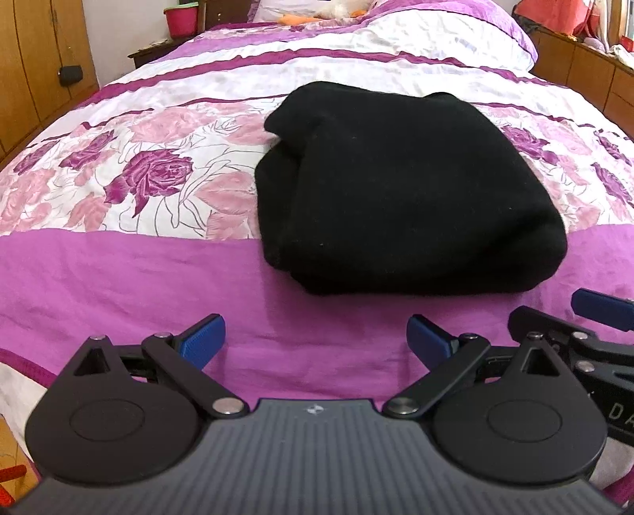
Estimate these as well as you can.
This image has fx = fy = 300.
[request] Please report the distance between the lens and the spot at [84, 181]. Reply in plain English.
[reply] Measured from the camera, the spot at [84, 181] is 23.9 centimeters away.
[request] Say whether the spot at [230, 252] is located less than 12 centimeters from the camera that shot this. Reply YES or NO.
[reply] NO
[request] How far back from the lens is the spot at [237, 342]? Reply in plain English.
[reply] From the viewpoint of this photo, the spot at [237, 342] is 15.5 centimeters away.
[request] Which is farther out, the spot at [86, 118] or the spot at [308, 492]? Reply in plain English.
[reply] In this photo, of the spot at [86, 118] and the spot at [308, 492], the more distant one is the spot at [86, 118].
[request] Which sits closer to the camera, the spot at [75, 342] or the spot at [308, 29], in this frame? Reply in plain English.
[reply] Between the spot at [75, 342] and the spot at [308, 29], the one more in the foreground is the spot at [75, 342].
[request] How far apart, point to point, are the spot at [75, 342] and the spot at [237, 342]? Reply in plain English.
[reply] The real-world distance between the spot at [75, 342] and the spot at [237, 342] is approximately 11.3 centimeters.
